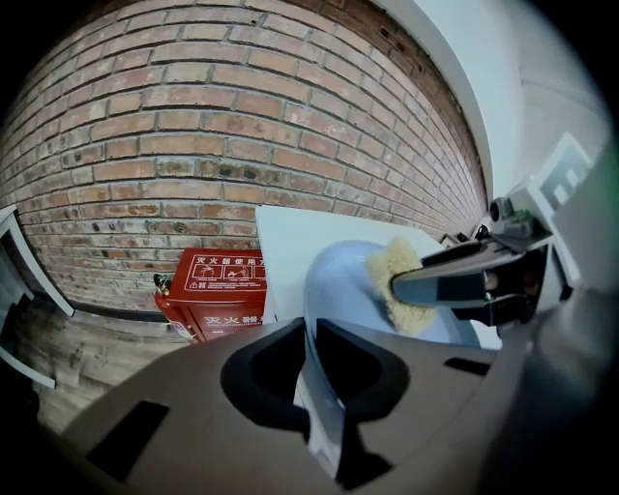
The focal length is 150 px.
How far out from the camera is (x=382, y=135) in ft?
1.30

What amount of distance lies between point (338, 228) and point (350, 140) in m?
0.30

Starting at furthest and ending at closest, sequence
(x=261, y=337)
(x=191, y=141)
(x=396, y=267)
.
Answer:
(x=191, y=141), (x=396, y=267), (x=261, y=337)

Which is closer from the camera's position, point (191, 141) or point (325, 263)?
point (325, 263)

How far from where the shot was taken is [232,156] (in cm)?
31.4

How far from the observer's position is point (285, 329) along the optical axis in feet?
0.28

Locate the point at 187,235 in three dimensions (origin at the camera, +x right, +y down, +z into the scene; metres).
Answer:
(-0.388, -0.038, 0.391)

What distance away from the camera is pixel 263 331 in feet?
0.26

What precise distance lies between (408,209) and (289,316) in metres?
0.83

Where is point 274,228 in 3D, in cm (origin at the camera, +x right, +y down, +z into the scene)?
(-5.8, -3.2, 24.5)

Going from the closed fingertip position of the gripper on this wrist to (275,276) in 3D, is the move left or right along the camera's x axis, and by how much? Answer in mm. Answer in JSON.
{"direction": "left", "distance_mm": 45}

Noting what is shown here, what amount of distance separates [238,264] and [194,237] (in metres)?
0.17

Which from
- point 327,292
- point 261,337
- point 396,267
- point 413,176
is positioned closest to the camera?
point 261,337

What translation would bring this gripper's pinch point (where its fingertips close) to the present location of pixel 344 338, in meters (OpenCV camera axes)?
(0.013, -0.002, -0.037)

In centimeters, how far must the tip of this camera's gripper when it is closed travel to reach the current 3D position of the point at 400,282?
7.5

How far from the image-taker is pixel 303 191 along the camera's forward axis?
1.460 ft

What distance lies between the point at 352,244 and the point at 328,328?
128mm

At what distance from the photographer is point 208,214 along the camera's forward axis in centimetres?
38.1

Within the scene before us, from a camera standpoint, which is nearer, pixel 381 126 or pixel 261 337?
pixel 261 337

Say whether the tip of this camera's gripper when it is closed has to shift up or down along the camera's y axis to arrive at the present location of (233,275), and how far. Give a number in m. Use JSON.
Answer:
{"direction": "down", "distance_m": 0.029}

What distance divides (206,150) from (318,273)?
1.304ft

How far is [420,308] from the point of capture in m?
0.11

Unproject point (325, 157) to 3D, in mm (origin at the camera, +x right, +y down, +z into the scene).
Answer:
(52, -271, 396)

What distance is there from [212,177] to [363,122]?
47.0 cm

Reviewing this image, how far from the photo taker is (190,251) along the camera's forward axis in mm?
408

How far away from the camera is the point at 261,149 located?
33.0 centimetres

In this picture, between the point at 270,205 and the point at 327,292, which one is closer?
the point at 327,292
